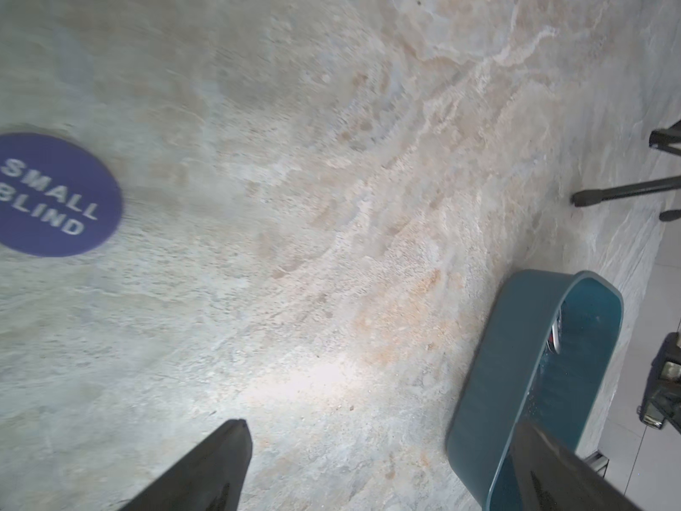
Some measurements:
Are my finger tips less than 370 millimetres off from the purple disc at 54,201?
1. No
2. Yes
2. Yes
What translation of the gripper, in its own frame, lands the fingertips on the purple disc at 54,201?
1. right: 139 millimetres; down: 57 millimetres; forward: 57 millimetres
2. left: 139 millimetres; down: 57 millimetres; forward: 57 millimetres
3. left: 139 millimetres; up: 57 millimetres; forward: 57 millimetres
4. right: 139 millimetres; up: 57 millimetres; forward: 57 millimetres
3. left: 139 millimetres; up: 57 millimetres; forward: 57 millimetres
